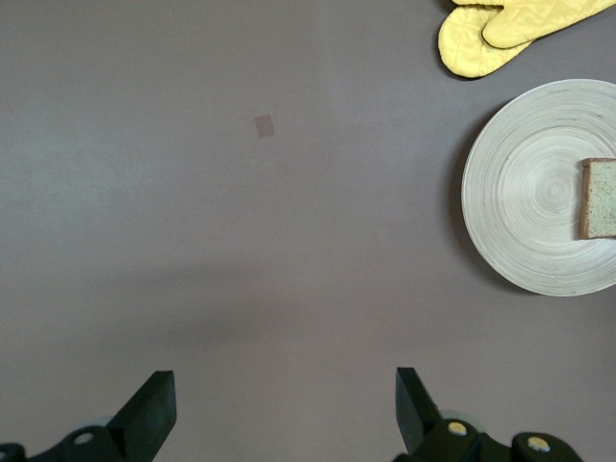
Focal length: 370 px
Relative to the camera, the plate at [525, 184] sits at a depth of 0.536 meters.
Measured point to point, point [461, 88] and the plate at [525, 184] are 0.167 meters apart.
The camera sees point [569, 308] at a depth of 0.572 meters.
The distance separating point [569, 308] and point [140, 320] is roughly 0.668 meters.
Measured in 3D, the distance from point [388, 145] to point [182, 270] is 0.362 meters.
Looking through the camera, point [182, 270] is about 0.570 meters away.
